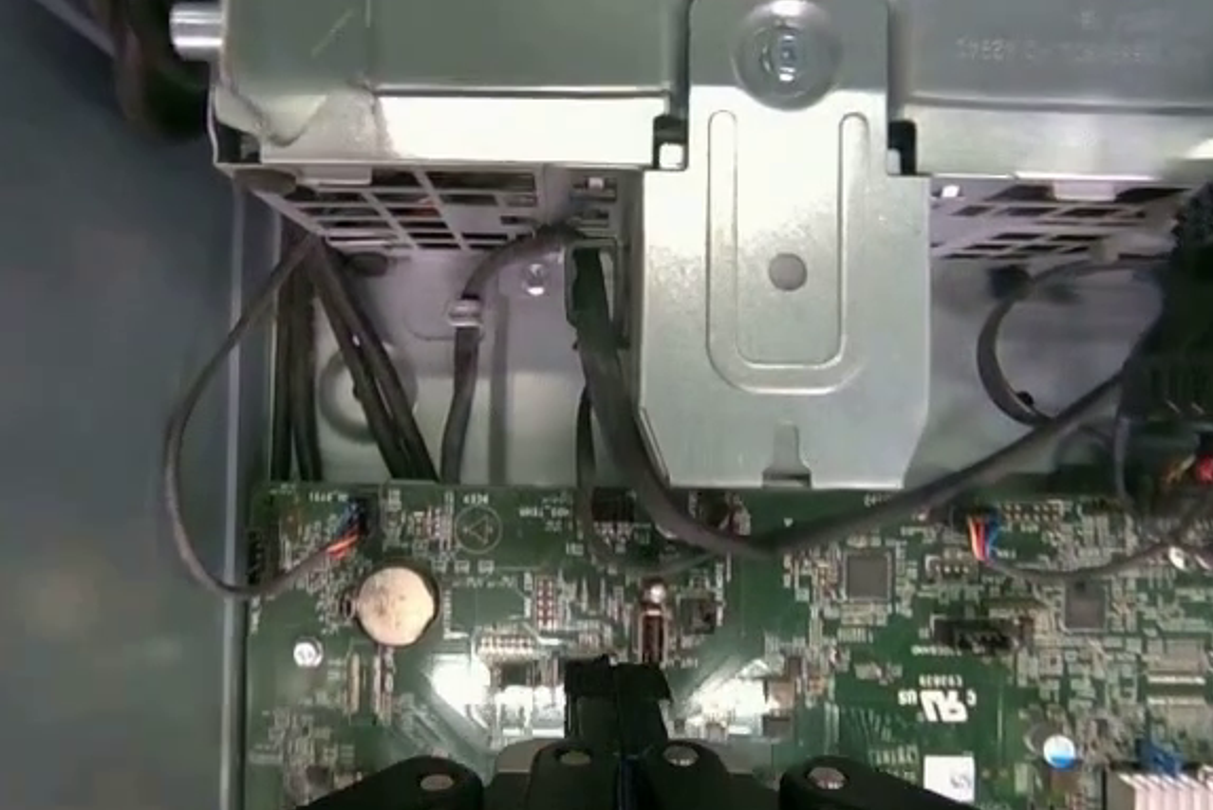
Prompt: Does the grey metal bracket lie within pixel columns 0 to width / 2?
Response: no

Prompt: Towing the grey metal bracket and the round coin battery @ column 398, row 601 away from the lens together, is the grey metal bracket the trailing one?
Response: yes

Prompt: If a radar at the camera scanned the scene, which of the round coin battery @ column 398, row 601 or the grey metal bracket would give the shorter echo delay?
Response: the grey metal bracket

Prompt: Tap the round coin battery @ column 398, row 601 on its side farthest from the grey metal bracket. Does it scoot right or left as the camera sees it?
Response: right

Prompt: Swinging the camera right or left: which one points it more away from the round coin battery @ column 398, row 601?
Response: right

